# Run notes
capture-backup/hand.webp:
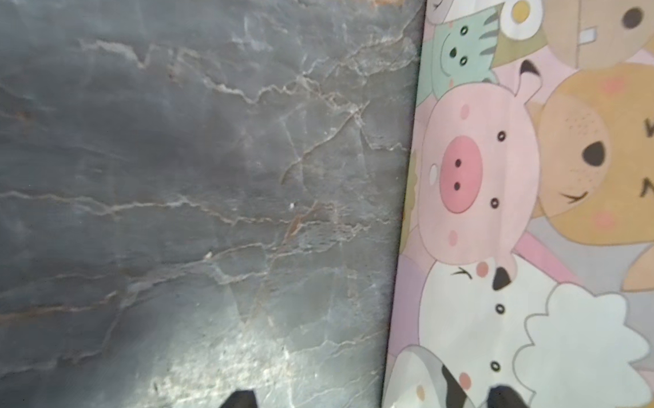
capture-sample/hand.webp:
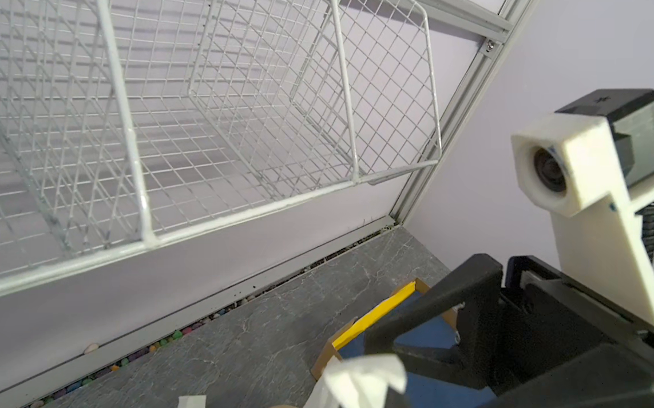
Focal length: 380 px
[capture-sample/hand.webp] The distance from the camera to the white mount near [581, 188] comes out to 12.7 cm.
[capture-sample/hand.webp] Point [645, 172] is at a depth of 13.3 cm.
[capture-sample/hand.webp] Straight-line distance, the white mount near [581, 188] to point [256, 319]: 42.7 cm.
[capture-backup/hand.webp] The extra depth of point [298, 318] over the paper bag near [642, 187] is 5.0 cm.
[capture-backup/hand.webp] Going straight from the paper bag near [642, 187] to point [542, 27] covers 6.3 cm.
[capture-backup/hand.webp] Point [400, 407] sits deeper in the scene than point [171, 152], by 4.5 cm.
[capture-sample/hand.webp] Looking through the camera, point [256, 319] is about 49.2 cm away.
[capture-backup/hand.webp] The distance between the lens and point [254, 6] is 13.6 cm.
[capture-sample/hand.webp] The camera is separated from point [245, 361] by 44.7 cm.
